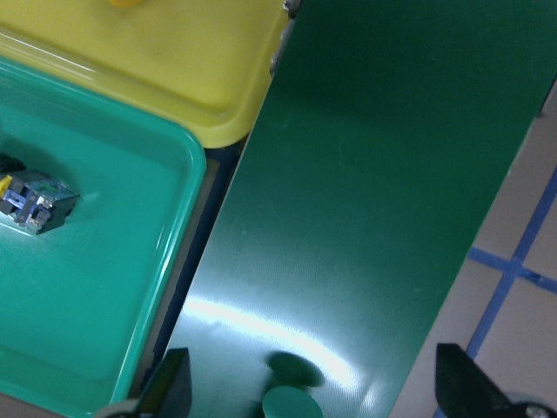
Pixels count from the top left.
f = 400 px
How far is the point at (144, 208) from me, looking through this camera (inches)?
12.3
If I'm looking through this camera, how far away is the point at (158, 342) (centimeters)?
33.7
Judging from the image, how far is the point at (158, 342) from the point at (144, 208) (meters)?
0.114
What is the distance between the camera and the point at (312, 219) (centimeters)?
24.5
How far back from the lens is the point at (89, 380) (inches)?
13.4
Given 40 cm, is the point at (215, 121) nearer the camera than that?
yep
